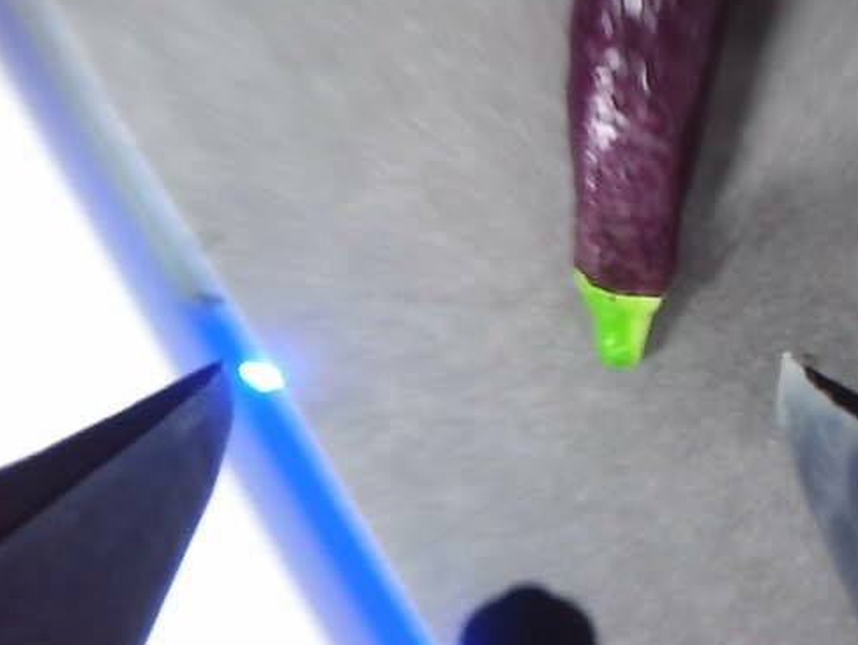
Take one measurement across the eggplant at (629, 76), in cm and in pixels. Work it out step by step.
True span ≈ 3.4 cm
Edges: (569, 66), (702, 90)
Span in pixels = √((702 − 569)² + (90 − 66)²) = 135 px
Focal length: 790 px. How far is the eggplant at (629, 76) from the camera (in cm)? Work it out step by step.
Distance = focal length × true span / span in pixels = 790 × 3.4 / 135 = 19.9 cm
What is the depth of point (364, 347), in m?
0.247
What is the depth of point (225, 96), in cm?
25.6
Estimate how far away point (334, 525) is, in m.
0.257
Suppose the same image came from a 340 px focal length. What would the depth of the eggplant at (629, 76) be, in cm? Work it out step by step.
Distance = focal length × true span / span in pixels = 340 × 3.4 / 135 = 8.6 cm
